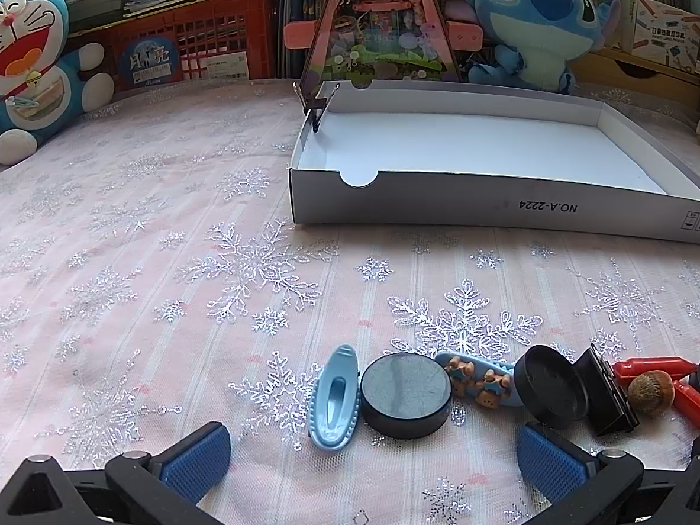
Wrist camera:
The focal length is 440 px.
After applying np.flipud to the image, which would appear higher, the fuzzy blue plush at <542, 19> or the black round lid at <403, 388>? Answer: the black round lid
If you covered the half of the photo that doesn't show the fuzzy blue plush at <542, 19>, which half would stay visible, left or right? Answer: right
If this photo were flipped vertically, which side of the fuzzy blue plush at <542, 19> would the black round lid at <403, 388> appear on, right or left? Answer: left
